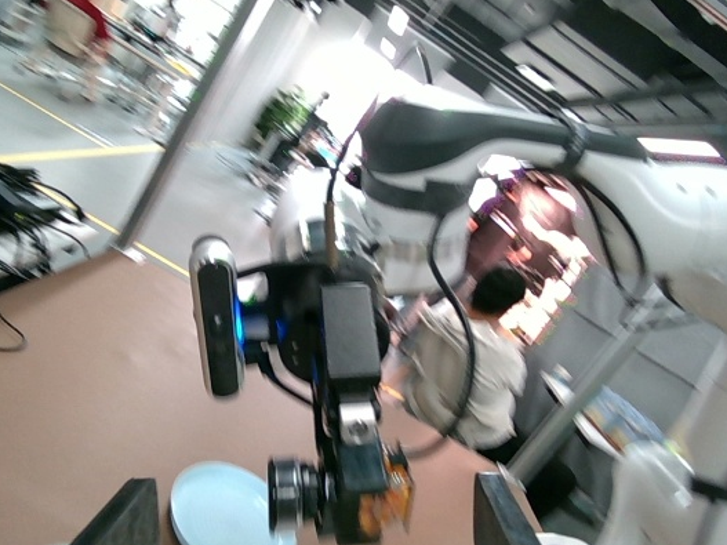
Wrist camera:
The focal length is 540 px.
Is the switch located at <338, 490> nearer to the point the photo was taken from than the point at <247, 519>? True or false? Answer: true
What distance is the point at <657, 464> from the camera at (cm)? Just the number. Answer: 80.7
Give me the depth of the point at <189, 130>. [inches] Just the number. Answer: 49.1
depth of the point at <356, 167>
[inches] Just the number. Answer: 19.5
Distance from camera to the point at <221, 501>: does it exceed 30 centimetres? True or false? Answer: true
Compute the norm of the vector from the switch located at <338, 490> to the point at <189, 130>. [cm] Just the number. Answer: 110.6
